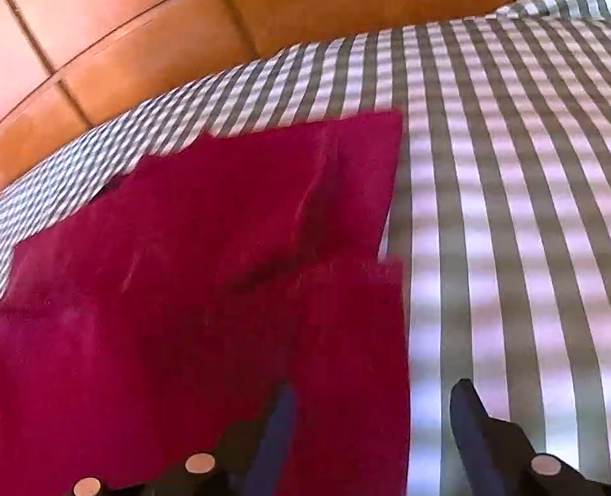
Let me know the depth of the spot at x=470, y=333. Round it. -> 18 cm
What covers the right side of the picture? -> A checked cloth
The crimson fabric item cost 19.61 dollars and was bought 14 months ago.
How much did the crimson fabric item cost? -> It cost 19.61 dollars.
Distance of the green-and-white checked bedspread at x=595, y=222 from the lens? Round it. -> 19 cm
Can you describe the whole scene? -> A crimson piece of fabric lies on a green-grey and white checked cloth. Orange-brown panels or tiles with dark lines between them show at the top left. Dark gripper fingers, with round pale orange spots near them, reach in from the bottom edge.
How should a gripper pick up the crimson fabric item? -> Pinch it gently by an edge and lift slowly so that it doesn't snag or drag the material underneath.
